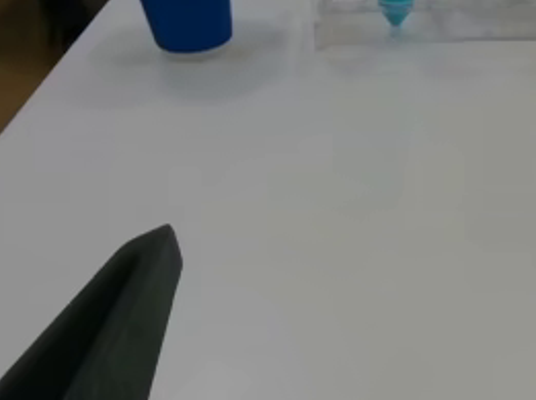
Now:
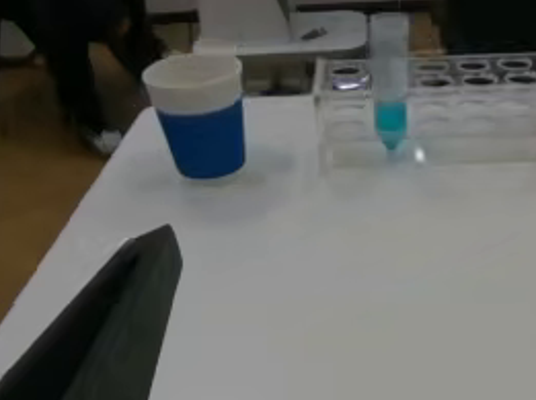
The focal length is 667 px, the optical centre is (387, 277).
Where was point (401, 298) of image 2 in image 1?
[404, 178]
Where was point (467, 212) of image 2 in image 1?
[479, 92]
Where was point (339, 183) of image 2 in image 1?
[337, 61]
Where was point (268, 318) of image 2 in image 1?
[253, 198]
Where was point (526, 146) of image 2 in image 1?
out of view
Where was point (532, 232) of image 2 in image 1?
out of view
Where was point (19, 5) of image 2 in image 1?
out of view
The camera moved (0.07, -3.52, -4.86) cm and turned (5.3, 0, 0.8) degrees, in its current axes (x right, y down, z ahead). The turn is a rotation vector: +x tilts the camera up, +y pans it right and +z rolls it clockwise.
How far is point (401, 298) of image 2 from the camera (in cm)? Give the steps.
Same point in image 1: (404, 178)
Lens distortion: small
Without the rotation = (404, 178) rotated by (-5.3, 0, -0.8) degrees = (403, 240)
Disparity in y = 240 - 298 = -58 px
Pixels from centre = 240 - 277 = -37 px
Depth = (focal length * move down - pixels from centre * move ahead) / disparity = (667 * (-3.52) - (-37) * (-4.86)) / (-58) = (-2347.84 - 179.82) / (-58) = -2527.66 / (-58) = 43.6 cm
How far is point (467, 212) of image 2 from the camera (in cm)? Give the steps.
Same point in image 1: (479, 92)
Lens distortion: small
Without the rotation = (479, 92) rotated by (-5.3, 0, -0.8) degrees = (475, 156)
Disparity in y = 156 - 212 = -56 px
Pixels from centre = 156 - 277 = -121 px
Depth = (focal length * move down - pixels from centre * move ahead) / disparity = (667 * (-3.52) - (-121) * (-4.86)) / (-56) = (-2347.84 - 588.06) / (-56) = -2935.9 / (-56) = 52.4 cm
